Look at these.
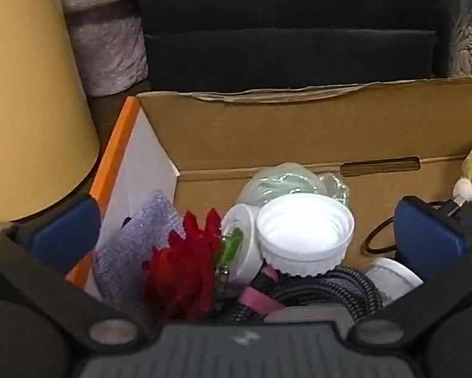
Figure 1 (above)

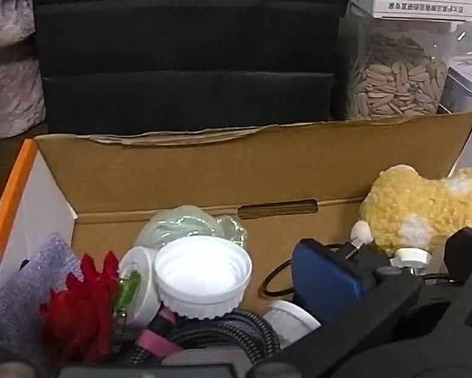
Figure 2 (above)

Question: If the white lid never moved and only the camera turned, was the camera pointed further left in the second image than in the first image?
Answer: No.

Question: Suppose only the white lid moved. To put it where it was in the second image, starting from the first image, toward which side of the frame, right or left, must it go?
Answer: Left.

